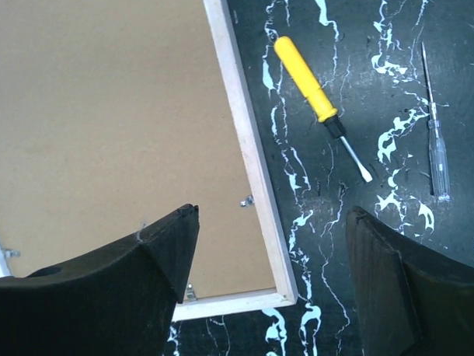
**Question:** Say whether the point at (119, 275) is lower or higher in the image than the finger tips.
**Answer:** lower

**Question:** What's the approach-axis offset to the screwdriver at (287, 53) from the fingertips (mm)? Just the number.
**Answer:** 182

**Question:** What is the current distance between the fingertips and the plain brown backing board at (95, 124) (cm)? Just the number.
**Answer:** 26.8

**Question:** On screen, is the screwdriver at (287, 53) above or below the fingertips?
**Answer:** above

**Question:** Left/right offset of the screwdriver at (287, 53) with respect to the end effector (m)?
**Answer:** right 0.011

